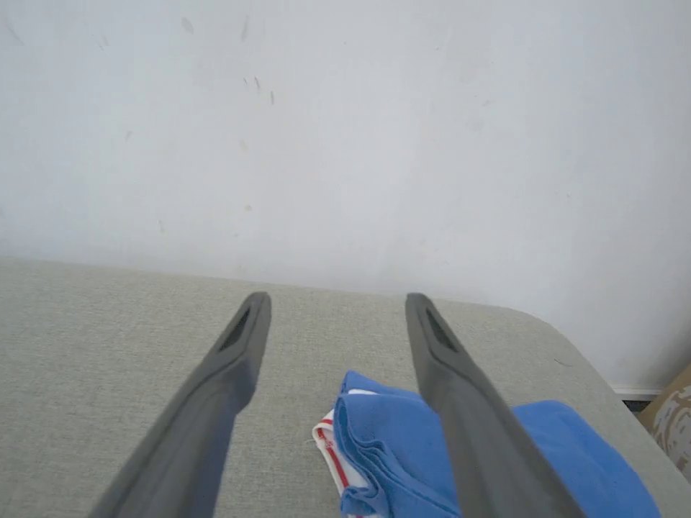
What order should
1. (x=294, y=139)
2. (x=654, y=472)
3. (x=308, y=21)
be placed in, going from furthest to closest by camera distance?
(x=294, y=139) > (x=308, y=21) > (x=654, y=472)

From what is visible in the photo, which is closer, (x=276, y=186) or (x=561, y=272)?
(x=276, y=186)

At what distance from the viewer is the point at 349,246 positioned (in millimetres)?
559

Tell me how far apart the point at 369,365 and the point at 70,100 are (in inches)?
18.84

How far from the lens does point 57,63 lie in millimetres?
400

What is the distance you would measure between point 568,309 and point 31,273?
0.81 metres

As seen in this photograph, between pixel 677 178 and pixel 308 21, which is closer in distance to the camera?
pixel 308 21

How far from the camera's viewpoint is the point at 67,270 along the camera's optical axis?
38.8 cm

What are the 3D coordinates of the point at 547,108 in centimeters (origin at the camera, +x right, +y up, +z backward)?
(26.4, 19.7, -46.4)

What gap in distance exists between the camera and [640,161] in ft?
1.68

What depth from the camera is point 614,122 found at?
47.8cm

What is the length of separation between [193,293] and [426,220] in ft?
1.12

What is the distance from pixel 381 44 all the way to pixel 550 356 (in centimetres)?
41.8

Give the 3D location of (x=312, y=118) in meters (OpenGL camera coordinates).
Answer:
(-0.044, 0.181, -0.453)

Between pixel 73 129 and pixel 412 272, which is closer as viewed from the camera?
pixel 73 129

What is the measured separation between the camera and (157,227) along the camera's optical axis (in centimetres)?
52.2

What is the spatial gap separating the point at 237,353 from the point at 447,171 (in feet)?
1.56

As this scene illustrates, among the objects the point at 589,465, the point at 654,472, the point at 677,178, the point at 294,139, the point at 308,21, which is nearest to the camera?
the point at 589,465

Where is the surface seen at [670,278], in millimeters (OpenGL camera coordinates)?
(585, -34, -632)

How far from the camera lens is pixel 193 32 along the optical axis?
0.39m

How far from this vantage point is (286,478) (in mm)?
232

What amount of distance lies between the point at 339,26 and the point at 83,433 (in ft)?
1.48

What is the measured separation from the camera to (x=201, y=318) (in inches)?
13.94
